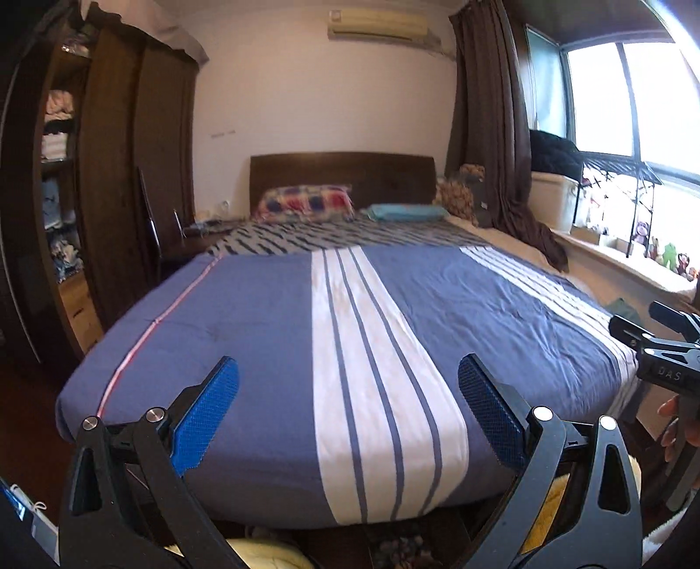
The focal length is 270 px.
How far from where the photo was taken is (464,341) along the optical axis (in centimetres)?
48.0

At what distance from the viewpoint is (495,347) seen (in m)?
0.449

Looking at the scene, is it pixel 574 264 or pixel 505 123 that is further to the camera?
pixel 505 123

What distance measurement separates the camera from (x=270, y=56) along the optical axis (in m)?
1.558

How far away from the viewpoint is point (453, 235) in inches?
55.84

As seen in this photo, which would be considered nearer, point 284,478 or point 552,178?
point 284,478

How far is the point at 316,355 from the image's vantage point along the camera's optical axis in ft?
1.508

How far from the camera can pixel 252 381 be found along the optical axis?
0.389m

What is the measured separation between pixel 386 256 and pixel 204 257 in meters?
0.742

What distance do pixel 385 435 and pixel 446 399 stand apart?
0.346 feet

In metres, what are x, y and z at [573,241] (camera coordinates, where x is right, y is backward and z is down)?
(1.091, -0.983, -0.200)

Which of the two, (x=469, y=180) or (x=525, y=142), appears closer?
(x=525, y=142)

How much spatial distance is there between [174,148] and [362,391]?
7.181 feet

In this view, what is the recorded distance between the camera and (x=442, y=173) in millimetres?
2079

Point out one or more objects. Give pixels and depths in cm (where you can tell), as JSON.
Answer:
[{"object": "headboard", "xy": [341, 170], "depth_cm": 194.9}, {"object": "bed", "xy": [271, 333], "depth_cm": 52.5}, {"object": "dark wooden wardrobe", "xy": [109, 183]}, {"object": "brown curtain", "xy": [495, 131], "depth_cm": 136.9}]

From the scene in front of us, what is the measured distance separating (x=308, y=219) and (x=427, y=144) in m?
1.218

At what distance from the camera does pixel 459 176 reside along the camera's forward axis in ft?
5.911

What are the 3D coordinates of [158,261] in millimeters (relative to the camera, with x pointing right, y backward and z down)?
(-1213, -1375, -135)
